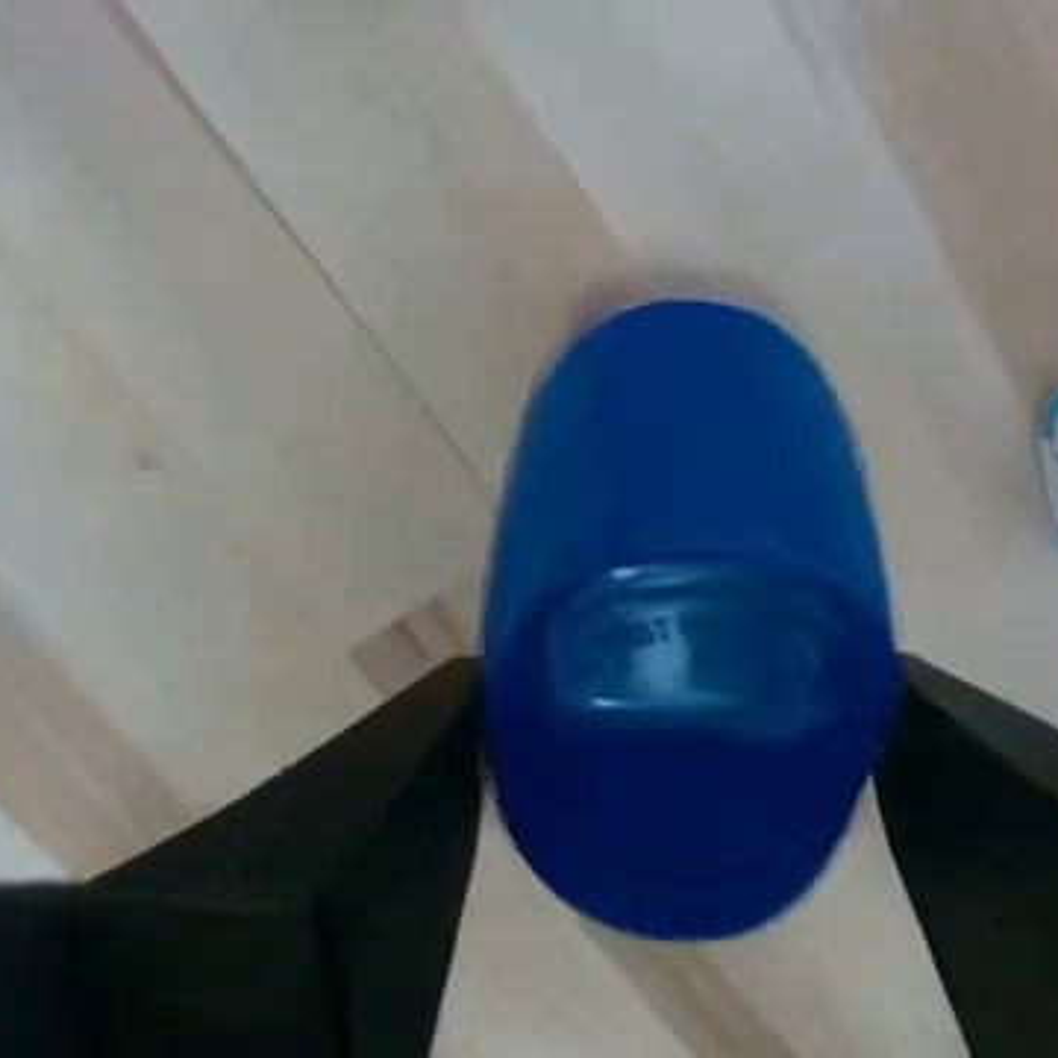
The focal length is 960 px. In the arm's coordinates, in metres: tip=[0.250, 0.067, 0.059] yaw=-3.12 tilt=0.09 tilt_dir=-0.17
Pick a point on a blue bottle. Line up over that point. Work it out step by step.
Blue bottle: at (683, 621)
Where the gripper would land: (690, 693)
Error right in the image ≈ -0.002 m
Error up in the image ≈ 0.019 m
Image right, in the arm's axes = (cos(yaw), sin(yaw)) = (cos(-3.12), sin(-3.12)) = (-1.000, -0.022)
Image up, in the arm's axes = (-sin(yaw), cos(yaw)) = (0.022, -1.000)
Move = error right · image right + error up · image up = -0.002 · (-1.000, -0.022) + 0.019 · (0.022, -1.000) = (0.002, -0.019) m
Goal = tip + move = (0.250, 0.067) + (0.002, -0.019) = (0.252, 0.048) m
Length of the move = √(0.002² + (-0.019)²) = 0.019 m
Lined up before the move (within 0.02 m)? 0.019 < 0.02, so yes
